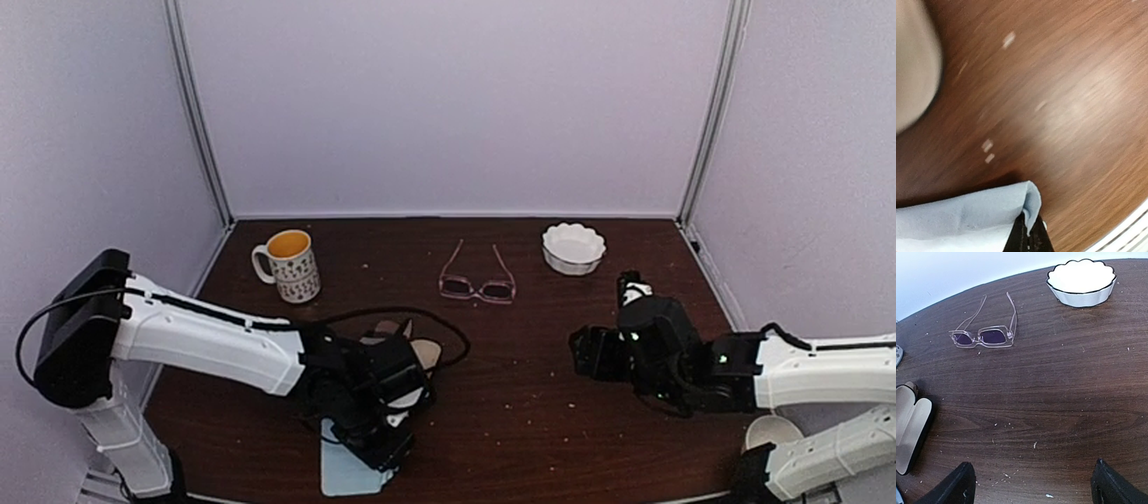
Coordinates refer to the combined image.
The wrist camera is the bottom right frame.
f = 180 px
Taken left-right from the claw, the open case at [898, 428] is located 25 cm left.
